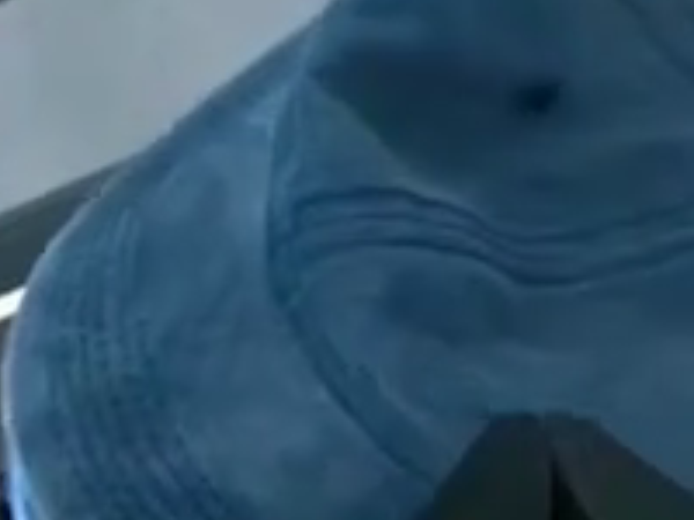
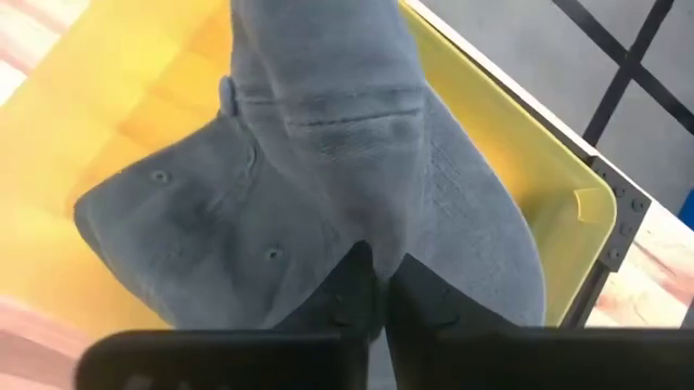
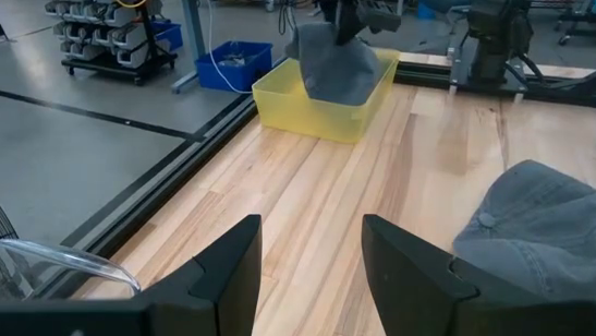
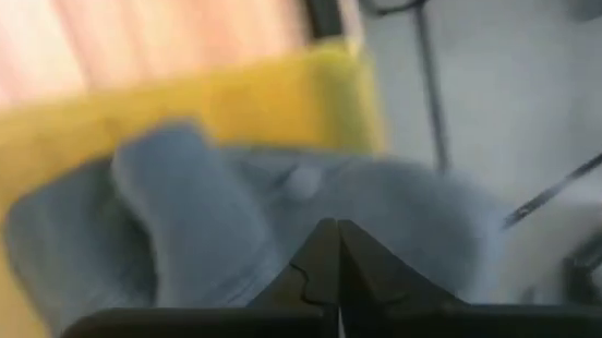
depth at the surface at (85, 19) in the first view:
1.62 m
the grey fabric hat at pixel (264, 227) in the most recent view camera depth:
0.14 m
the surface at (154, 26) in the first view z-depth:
1.58 m
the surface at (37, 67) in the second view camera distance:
0.18 m
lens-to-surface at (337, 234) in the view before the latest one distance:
0.40 m
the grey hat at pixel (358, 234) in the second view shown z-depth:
0.11 m
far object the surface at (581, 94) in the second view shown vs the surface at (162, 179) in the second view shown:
The surface at (581, 94) in the second view shown
